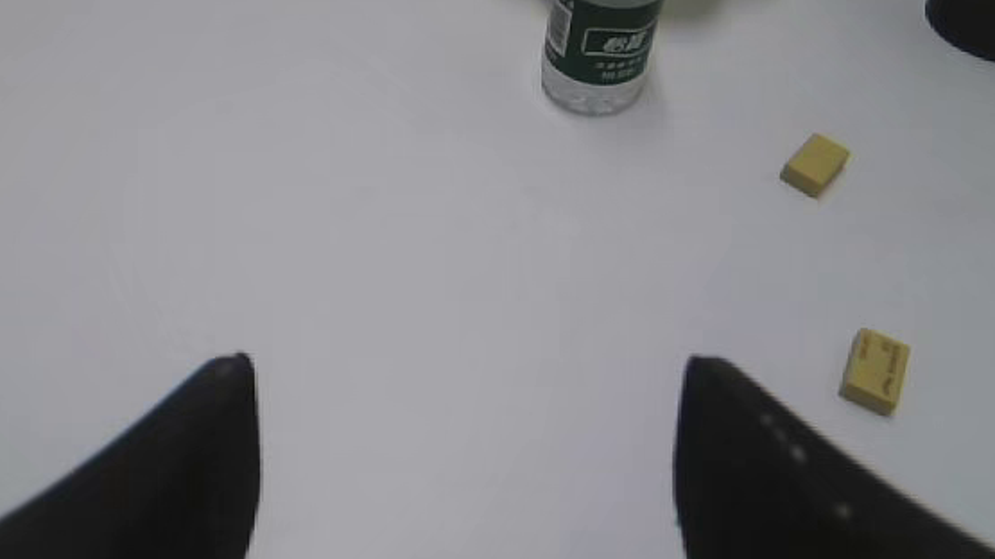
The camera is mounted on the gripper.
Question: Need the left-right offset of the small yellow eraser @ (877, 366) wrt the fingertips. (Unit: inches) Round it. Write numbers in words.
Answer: seven inches right

